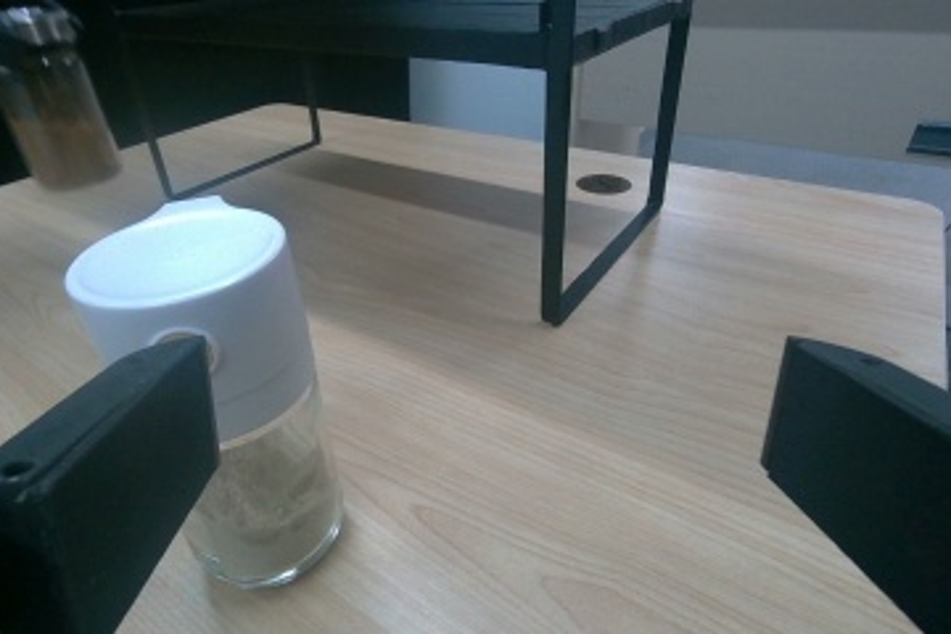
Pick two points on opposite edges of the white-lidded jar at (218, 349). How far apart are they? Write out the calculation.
Real size ≈ 15.3 cm
Endpoints: (154, 217), (319, 556)
Size in the image = √((319 - 154)² + (556 - 217)²) = 377 px
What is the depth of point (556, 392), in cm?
34.7
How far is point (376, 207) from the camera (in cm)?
61.7
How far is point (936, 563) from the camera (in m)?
0.066
